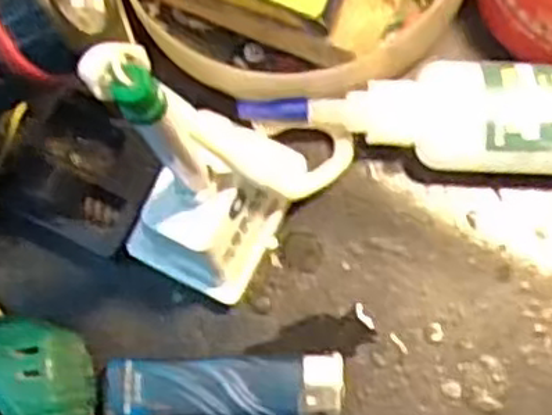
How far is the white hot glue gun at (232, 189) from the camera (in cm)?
26.2
